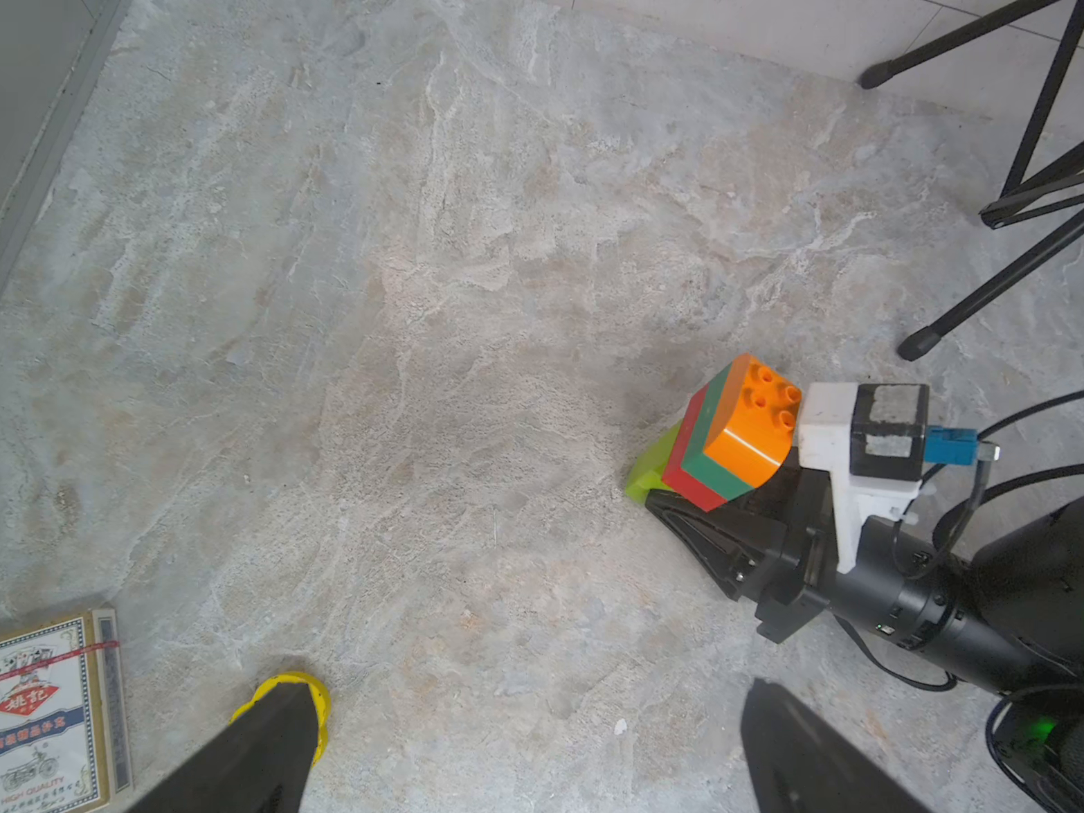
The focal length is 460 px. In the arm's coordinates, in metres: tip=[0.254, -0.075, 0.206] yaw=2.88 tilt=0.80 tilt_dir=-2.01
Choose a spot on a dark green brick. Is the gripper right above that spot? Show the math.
Dark green brick: pixel (727, 481)
Where the gripper would land: (471, 634)
Gap right in the picture ≈ 0.115 m
Gap up in the picture ≈ 0.069 m
Picture right, in the arm's axes = (cos(yaw), sin(yaw)) = (cos(2.88), sin(2.88)) = (-0.966, 0.259)
Picture up, in the arm's axes = (-sin(yaw), cos(yaw)) = (-0.259, -0.966)
Move = gap right × picture right + gap up × picture up = 0.115 × (-0.966, 0.259) + 0.069 × (-0.259, -0.966) = (-0.129, -0.037) m
Target = tip + move = (0.254, -0.075) + (-0.129, -0.037) = (0.125, -0.112) m
Distance to move = √((-0.129)² + (-0.037)²) = 0.134 m
Lined up (within 0.02 m)? 0.134 ≥ 0.02, so no
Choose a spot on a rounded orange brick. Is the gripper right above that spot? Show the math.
Rounded orange brick: pixel (747, 431)
Where the gripper would land: (471, 634)
Gap right in the picture ≈ 0.114 m
Gap up in the picture ≈ 0.086 m
Picture right, in the arm's axes = (cos(yaw), sin(yaw)) = (cos(2.88), sin(2.88)) = (-0.966, 0.259)
Picture up, in the arm's axes = (-sin(yaw), cos(yaw)) = (-0.259, -0.966)
Move = gap right × picture right + gap up × picture up = 0.114 × (-0.966, 0.259) + 0.086 × (-0.259, -0.966) = (-0.132, -0.054) m
Target = tip + move = (0.254, -0.075) + (-0.132, -0.054) = (0.122, -0.129) m
Distance to move = √((-0.132)² + (-0.054)²) = 0.143 m
Lined up (within 0.02 m)? 0.143 ≥ 0.02, so no
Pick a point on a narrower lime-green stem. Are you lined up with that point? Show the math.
Narrower lime-green stem: pixel (646, 471)
Where the gripper would land: (471, 634)
Gap right in the picture ≈ 0.103 m
Gap up in the picture ≈ 0.090 m
Picture right, in the arm's axes = (cos(yaw), sin(yaw)) = (cos(2.88), sin(2.88)) = (-0.966, 0.259)
Picture up, in the arm's axes = (-sin(yaw), cos(yaw)) = (-0.259, -0.966)
Move = gap right × picture right + gap up × picture up = 0.103 × (-0.966, 0.259) + 0.090 × (-0.259, -0.966) = (-0.123, -0.060) m
Target = tip + move = (0.254, -0.075) + (-0.123, -0.060) = (0.131, -0.135) m
Distance to move = √((-0.123)² + (-0.060)²) = 0.137 m
Lined up (within 0.02 m)? 0.137 ≥ 0.02, so no
